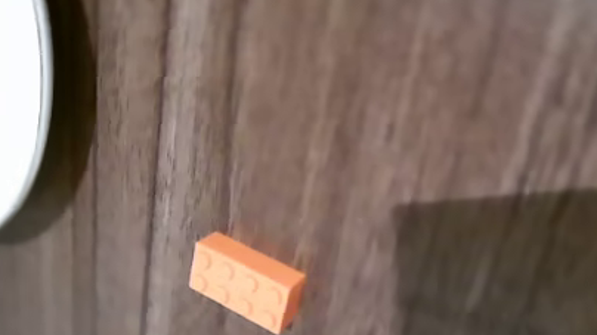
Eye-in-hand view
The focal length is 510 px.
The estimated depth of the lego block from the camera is 16 cm.
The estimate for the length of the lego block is 4 cm.
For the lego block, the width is 2 cm.
